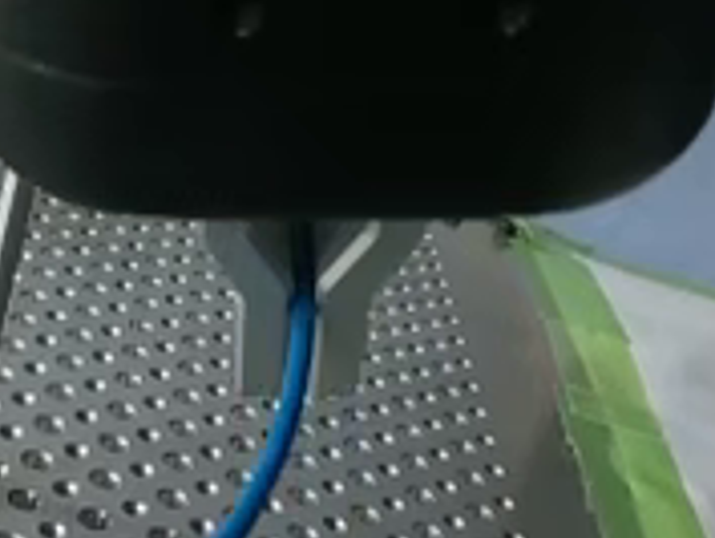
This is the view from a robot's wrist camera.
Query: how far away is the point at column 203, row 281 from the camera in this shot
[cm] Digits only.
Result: 48.9
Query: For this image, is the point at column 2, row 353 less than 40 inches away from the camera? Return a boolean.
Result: True
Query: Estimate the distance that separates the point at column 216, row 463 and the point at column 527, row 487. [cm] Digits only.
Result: 11.6
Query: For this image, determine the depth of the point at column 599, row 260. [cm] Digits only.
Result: 70.9
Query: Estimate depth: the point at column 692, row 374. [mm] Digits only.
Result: 586
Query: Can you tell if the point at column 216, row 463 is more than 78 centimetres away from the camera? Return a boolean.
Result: False
